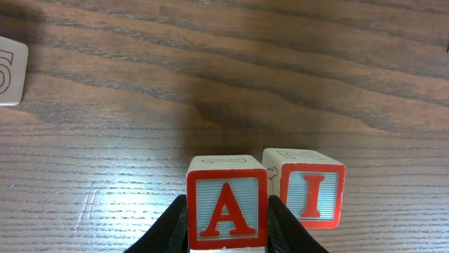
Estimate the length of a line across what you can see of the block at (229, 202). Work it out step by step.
Physical span ≈ 2.8 cm
Edge pixels: (187, 202), (267, 202)
Span in the image = 267 − 187 = 80 px
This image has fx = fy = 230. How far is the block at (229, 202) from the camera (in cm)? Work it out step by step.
Depth = focal length × physical span ÷ span in the image = 230 × 2.8 ÷ 80 = 8.1 cm
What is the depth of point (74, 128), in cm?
11.4
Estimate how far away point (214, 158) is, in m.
0.11
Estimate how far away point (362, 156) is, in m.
0.13
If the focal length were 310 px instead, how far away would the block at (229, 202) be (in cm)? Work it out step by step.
Depth = focal length × physical span ÷ span in the image = 310 × 2.8 ÷ 80 = 10.8 cm
